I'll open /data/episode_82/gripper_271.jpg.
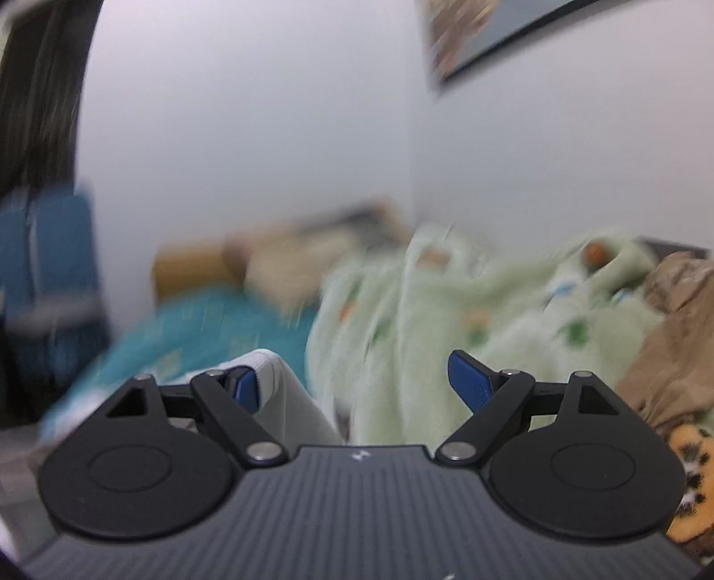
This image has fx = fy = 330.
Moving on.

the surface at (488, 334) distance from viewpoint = 0.366 metres
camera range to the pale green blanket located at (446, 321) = 0.379 metres
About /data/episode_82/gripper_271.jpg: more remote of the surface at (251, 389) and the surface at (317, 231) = the surface at (317, 231)
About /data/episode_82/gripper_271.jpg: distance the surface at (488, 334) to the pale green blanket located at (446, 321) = 0.053 metres
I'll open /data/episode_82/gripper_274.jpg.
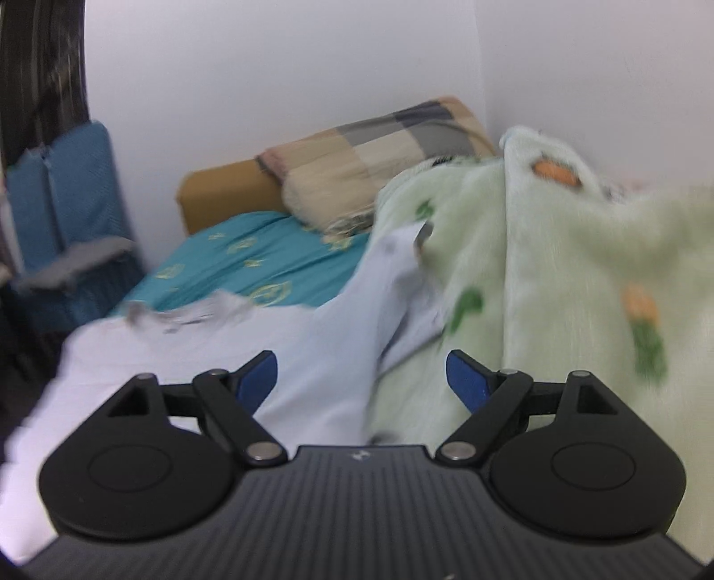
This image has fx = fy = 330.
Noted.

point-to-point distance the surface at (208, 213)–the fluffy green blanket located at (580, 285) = 1.016 metres
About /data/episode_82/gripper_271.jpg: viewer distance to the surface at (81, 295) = 1.031 metres
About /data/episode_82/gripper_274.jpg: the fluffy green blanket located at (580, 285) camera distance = 0.159 metres
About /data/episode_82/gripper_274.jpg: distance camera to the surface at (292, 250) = 0.699 metres
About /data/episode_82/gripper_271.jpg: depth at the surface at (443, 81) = 0.997 metres
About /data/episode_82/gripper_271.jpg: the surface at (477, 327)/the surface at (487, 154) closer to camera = the surface at (477, 327)
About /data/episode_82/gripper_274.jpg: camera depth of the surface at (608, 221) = 0.183 metres
